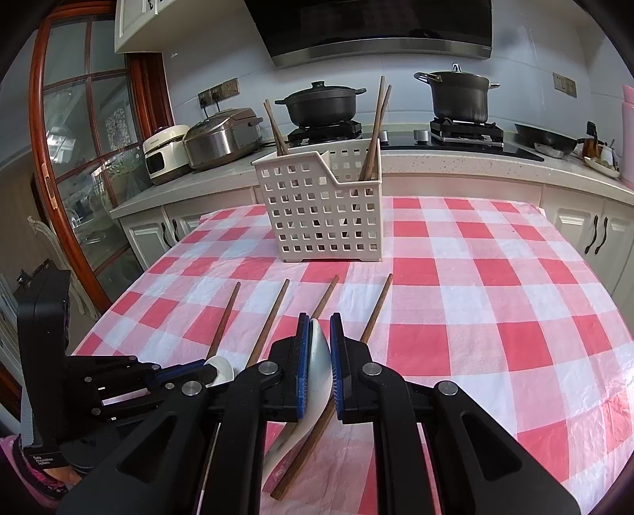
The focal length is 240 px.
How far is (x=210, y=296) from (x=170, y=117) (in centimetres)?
137.3

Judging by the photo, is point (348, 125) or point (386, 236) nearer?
point (386, 236)

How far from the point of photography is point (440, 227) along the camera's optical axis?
36.4 cm

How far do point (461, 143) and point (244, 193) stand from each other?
61.2 centimetres

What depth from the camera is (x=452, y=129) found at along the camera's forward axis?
0.550 meters

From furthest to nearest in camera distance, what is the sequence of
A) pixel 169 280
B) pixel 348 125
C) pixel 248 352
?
1. pixel 348 125
2. pixel 169 280
3. pixel 248 352

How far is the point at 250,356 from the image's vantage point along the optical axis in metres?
0.215

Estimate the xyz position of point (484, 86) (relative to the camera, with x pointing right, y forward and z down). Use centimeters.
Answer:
(48.8, 45.1, -51.7)

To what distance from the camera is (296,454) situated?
133 mm

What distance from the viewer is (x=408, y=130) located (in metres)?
0.847

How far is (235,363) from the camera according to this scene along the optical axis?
0.695 feet

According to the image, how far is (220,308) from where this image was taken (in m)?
0.286

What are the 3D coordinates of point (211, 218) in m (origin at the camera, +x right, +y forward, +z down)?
(-0.285, 0.604, -0.118)

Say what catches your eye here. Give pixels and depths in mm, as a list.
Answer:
- red-and-white checked tablecloth (495, 300): 215 mm

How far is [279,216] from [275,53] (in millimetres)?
896

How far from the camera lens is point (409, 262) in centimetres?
30.1

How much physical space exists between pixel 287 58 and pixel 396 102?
1.635ft

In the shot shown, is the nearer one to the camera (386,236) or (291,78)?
(386,236)
